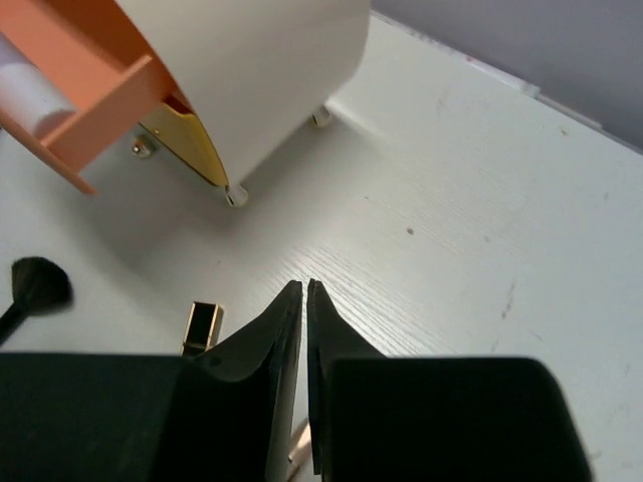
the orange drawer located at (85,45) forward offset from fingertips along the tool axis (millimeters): 181
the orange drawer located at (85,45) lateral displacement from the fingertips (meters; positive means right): -0.15
